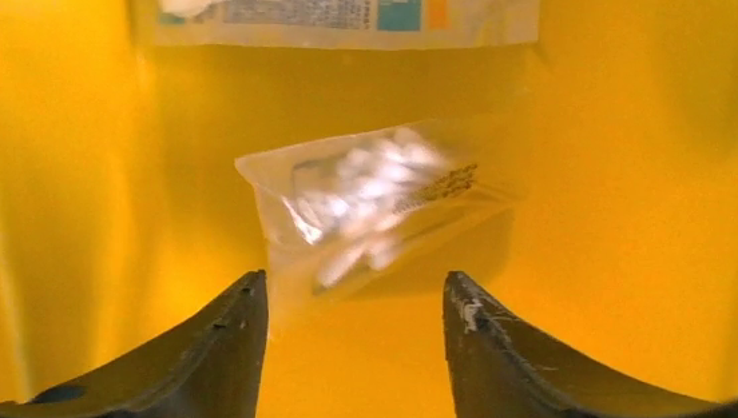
### Find the distance between the spot at pixel 477,247 and the camera.
0.243 meters

### Check whether the distance from the camera to the spot at pixel 46,309 exceeds 0.2 meters.
no

### As seen in the photo, which lies farther from the camera: the spot at pixel 187,167 or the spot at pixel 671,313?
the spot at pixel 187,167

### Is the gap between the camera and the spot at pixel 116,246 smaller than 0.12 meters?
no

### Please report the distance between the lens and the spot at pixel 82,74.
0.151 meters

### Need depth of the spot at pixel 103,253 from the camera.
0.157 meters

